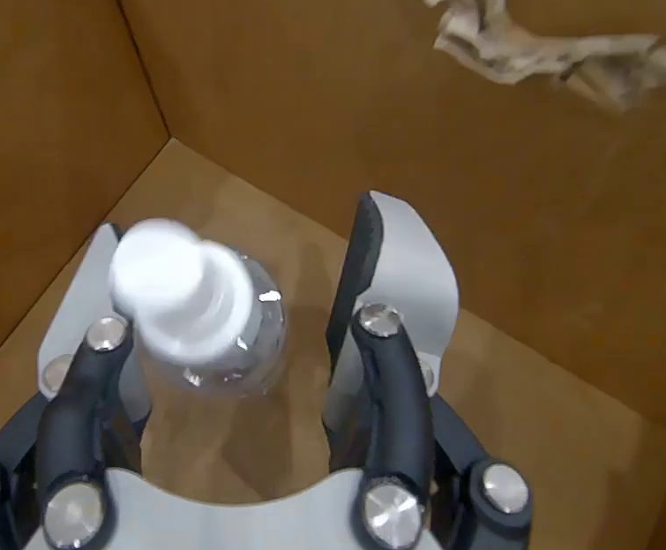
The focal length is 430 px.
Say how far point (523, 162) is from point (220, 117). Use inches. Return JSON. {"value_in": 5}
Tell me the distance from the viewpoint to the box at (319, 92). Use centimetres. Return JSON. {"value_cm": 13}
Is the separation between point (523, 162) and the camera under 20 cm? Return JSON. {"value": true}
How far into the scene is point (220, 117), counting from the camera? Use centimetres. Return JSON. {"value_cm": 17}
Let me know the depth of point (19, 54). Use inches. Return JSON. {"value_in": 4}
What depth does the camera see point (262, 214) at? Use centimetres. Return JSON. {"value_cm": 21}
